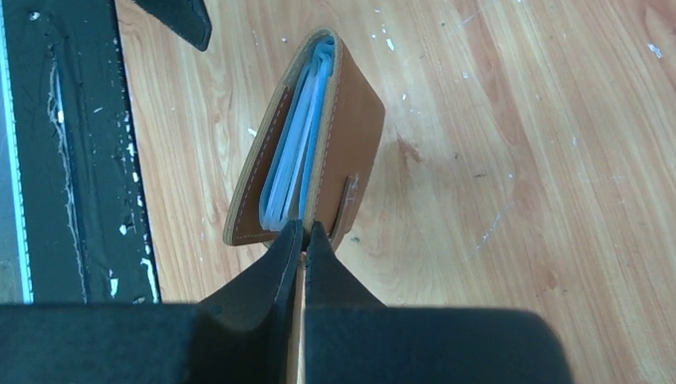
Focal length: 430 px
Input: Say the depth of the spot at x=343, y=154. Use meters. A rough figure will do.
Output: I'd estimate 0.16 meters.
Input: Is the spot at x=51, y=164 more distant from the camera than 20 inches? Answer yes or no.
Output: no
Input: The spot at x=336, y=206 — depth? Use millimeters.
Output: Its depth is about 165 millimeters.
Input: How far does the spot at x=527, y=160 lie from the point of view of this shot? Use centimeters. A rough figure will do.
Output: Estimated at 26 centimeters.
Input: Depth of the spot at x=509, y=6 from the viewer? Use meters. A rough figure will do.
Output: I'd say 0.27 meters.
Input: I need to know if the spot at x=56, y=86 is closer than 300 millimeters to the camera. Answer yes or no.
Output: no
